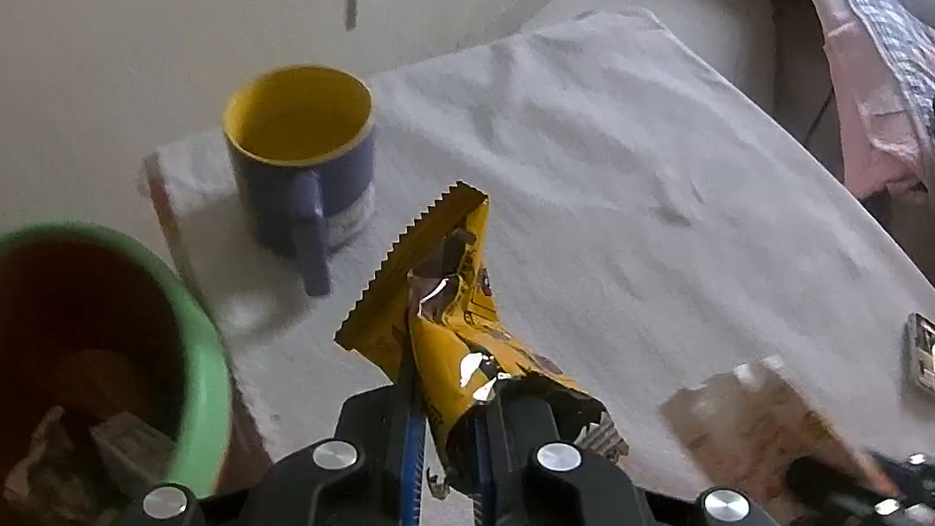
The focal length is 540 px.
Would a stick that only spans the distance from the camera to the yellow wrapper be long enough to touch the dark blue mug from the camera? no
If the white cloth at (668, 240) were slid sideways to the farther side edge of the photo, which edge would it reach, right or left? left
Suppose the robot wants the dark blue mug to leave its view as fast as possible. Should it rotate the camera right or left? right
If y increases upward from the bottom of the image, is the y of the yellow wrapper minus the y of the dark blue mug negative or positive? negative
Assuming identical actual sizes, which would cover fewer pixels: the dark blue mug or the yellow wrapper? the dark blue mug
